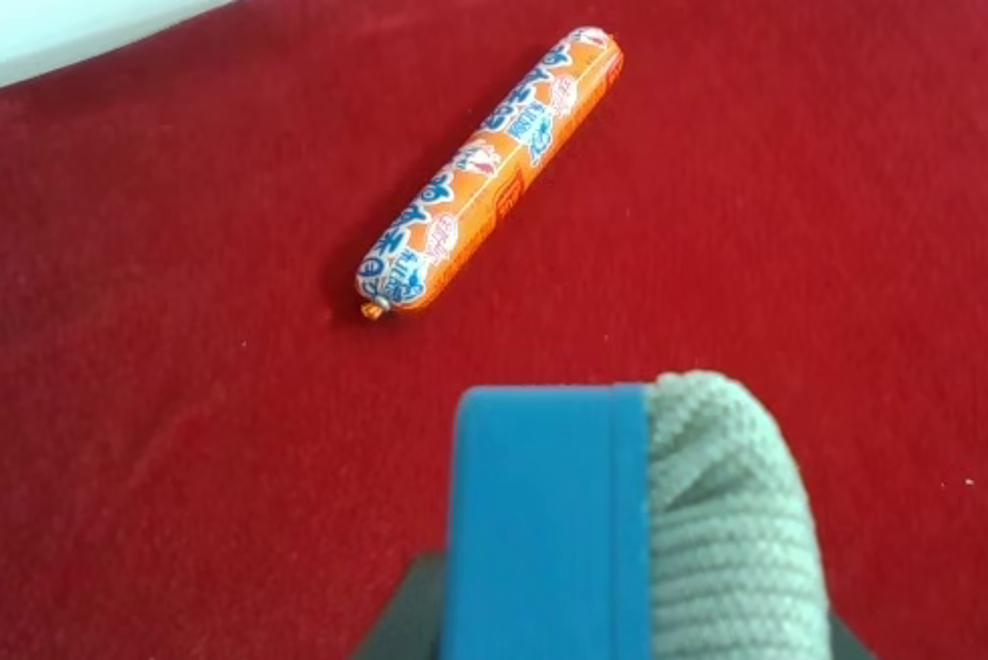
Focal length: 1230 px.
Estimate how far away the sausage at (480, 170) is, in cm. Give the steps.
True size ≈ 2.9 cm
Edge pixels: (457, 150), (516, 200)
Size in pixels = √((516 - 457)² + (200 - 150)²) = 77 px
Distance from the camera = focal length × true size / size in pixels = 1230 × 2.9 / 77 = 46.3 cm
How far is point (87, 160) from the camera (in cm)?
41.0
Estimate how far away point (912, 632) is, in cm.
48.0
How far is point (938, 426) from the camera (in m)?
0.532
